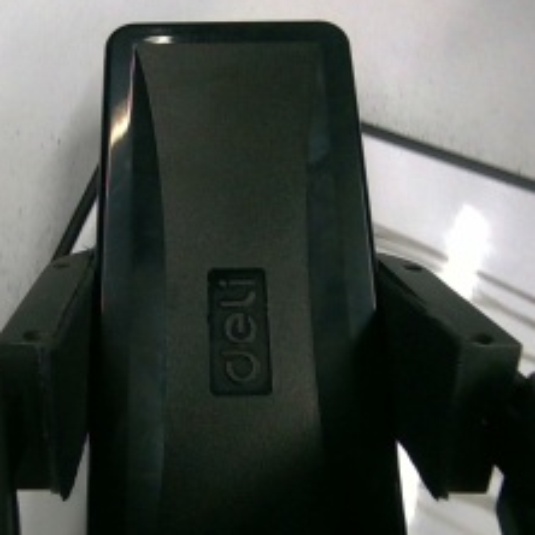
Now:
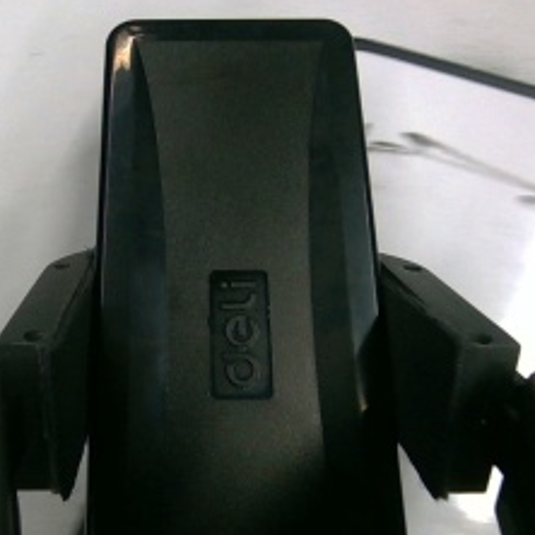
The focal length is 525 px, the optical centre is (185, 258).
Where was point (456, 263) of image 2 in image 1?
hidden
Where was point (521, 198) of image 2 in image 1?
hidden
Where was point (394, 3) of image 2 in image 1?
hidden
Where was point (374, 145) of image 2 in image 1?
hidden
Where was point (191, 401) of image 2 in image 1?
moved
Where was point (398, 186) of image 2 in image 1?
hidden
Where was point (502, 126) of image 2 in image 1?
hidden
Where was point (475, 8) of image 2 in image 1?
hidden
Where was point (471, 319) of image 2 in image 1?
on the gripper
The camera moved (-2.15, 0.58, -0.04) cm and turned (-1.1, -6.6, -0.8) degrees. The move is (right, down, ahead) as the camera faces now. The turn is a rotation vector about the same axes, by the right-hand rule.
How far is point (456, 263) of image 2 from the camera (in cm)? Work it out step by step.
In image 1: hidden, so can't triangulate
Depth ≈ 11.8 cm
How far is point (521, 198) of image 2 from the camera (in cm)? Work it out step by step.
In image 1: hidden, so can't triangulate
Depth ≈ 12.0 cm
